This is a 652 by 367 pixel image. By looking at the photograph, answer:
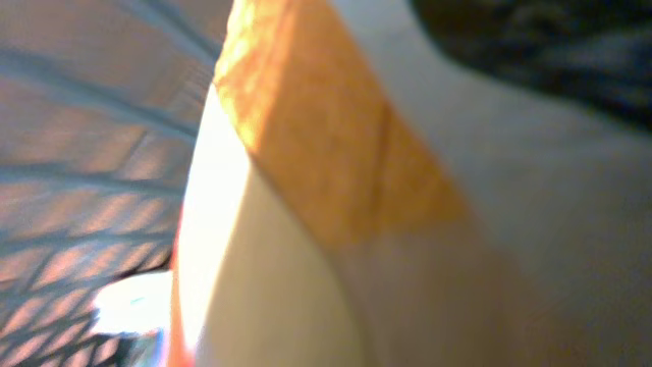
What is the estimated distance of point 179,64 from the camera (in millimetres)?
128

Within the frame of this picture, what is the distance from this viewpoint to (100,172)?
5.45 inches

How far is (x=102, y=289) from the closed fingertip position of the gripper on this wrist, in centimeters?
18.1

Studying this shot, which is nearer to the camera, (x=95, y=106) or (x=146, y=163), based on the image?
(x=95, y=106)

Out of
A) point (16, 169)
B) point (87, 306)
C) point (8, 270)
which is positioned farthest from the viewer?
point (87, 306)

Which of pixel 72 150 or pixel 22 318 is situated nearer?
pixel 72 150

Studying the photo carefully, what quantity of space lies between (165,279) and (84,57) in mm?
158

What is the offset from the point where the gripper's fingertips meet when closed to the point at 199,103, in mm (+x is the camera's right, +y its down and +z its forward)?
(-58, -70, 55)

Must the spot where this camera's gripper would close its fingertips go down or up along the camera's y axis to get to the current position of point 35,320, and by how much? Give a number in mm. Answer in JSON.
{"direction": "down", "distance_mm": 41}

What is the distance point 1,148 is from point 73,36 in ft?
0.145

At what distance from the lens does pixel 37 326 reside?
184 mm

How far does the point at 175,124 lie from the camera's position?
14.9cm

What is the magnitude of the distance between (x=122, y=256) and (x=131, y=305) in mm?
49

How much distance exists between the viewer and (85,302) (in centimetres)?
20.2

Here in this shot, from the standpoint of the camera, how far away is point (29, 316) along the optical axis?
0.567 ft

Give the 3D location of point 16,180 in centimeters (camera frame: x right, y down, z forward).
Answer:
(-10.9, -0.1, 11.5)

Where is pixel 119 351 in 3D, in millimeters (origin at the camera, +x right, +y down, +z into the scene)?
(-174, 139, 272)

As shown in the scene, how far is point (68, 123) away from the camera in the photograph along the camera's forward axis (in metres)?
0.113

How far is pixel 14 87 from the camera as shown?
0.308 feet

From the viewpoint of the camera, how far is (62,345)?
215 millimetres

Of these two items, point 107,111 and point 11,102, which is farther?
point 107,111

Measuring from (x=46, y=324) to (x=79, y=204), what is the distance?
10.2cm

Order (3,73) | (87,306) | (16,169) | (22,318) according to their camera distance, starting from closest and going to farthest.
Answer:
1. (3,73)
2. (16,169)
3. (22,318)
4. (87,306)

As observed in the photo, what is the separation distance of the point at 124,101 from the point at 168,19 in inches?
1.37

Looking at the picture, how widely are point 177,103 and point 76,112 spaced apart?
3.8cm

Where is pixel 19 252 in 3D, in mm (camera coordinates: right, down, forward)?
(-131, 29, 139)
